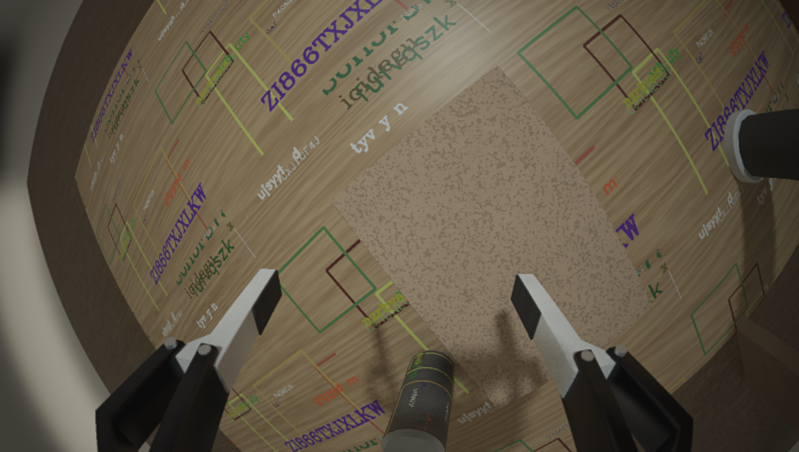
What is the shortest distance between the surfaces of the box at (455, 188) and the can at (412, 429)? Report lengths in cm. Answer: 2.7
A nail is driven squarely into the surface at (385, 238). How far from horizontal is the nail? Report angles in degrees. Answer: 90
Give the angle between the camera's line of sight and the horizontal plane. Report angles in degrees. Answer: 75
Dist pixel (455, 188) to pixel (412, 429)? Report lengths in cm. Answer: 19.1
